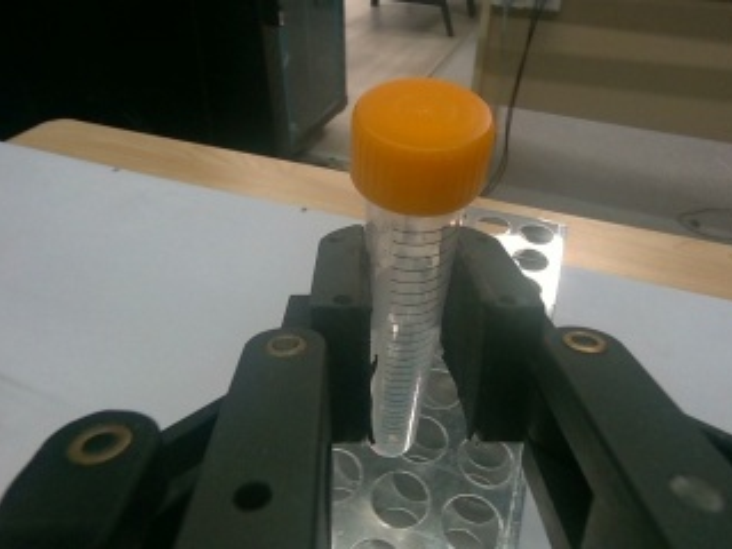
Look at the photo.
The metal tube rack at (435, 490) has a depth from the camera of 6.4 inches.
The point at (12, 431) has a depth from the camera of 10.4 inches.
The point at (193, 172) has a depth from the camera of 19.9 inches.
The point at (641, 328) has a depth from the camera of 12.6 inches.
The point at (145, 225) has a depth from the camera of 16.0 inches.
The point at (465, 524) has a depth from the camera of 6.0 inches.
